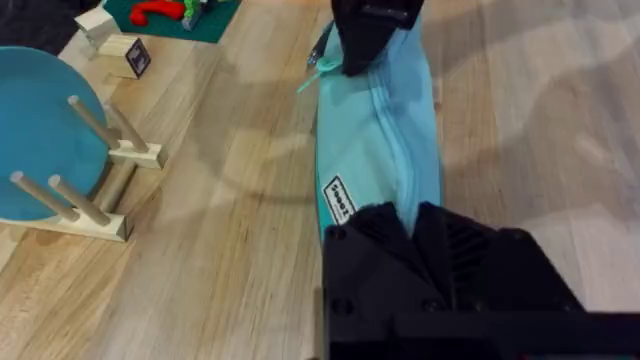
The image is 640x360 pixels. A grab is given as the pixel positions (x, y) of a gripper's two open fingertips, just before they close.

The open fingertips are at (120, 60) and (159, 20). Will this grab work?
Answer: No

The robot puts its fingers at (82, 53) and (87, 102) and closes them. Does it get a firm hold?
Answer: No

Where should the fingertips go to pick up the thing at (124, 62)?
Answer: [[95, 66], [163, 59]]

